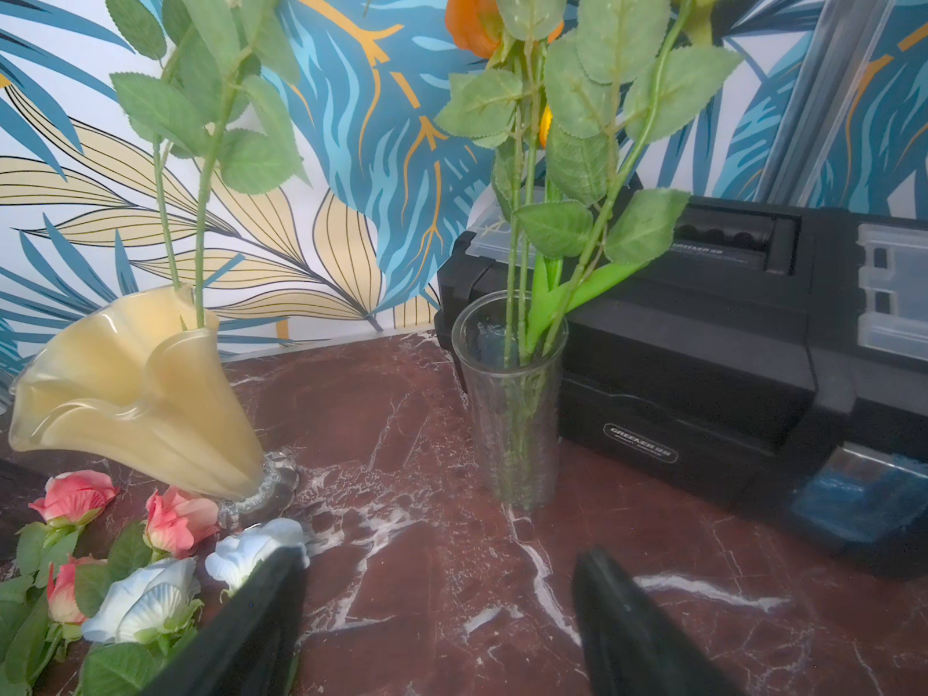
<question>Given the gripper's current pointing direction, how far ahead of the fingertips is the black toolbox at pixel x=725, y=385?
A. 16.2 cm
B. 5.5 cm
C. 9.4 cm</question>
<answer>A. 16.2 cm</answer>
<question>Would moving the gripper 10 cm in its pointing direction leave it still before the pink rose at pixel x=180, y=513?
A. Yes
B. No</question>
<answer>A. Yes</answer>
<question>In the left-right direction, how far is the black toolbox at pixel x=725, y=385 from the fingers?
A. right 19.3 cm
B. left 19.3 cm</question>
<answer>A. right 19.3 cm</answer>
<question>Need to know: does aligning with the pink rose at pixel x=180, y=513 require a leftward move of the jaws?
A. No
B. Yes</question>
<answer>B. Yes</answer>
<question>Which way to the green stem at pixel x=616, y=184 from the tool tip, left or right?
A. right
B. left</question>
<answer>A. right</answer>
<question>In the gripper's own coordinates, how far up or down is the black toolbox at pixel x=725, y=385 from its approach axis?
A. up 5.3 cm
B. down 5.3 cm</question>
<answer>B. down 5.3 cm</answer>
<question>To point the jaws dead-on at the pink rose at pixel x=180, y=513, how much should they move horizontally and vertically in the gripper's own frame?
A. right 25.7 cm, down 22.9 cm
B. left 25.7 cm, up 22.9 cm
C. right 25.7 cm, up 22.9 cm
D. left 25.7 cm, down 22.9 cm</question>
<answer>D. left 25.7 cm, down 22.9 cm</answer>
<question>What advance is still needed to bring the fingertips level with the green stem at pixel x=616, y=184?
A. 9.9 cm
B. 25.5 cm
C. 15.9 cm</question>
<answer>C. 15.9 cm</answer>
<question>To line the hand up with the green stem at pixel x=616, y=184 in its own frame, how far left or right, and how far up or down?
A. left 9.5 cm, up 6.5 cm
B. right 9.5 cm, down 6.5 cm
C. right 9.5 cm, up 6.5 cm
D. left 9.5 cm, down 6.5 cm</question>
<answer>C. right 9.5 cm, up 6.5 cm</answer>
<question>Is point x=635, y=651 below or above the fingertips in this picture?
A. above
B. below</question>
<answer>B. below</answer>
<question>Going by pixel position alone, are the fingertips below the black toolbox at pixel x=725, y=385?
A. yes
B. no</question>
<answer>A. yes</answer>
